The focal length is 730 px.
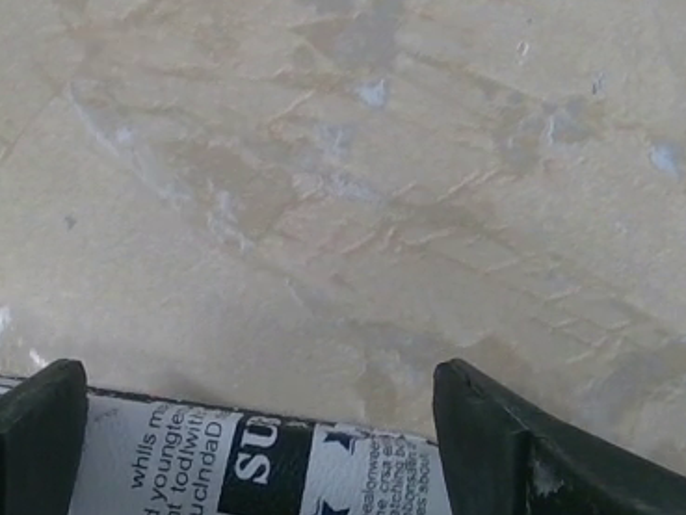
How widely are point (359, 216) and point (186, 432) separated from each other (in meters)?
0.076

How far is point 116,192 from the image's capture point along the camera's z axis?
0.630 ft

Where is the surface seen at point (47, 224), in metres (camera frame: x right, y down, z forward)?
(-0.079, -0.009, 0.190)

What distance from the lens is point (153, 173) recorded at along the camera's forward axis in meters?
0.194

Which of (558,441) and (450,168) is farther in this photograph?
(450,168)

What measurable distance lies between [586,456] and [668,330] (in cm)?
10.3

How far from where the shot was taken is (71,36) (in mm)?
202

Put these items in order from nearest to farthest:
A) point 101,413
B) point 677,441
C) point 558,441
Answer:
1. point 558,441
2. point 101,413
3. point 677,441

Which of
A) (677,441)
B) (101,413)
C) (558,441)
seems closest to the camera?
(558,441)

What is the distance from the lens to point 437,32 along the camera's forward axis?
0.204 m

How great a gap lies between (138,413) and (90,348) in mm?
47

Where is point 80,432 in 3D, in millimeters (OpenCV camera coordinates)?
(-52, 34, 138)

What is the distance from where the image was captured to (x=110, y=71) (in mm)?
200

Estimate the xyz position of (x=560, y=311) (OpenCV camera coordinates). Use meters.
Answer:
(0.054, 0.014, 0.188)

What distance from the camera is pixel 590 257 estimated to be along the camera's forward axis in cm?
19.1

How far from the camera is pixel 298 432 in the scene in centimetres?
14.5

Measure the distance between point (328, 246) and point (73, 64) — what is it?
8.8 cm

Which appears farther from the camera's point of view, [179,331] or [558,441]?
[179,331]

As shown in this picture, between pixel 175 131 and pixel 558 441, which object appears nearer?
pixel 558 441

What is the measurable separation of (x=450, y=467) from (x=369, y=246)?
0.067 metres

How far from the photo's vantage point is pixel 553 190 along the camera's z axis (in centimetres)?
19.5

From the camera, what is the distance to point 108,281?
7.36 inches
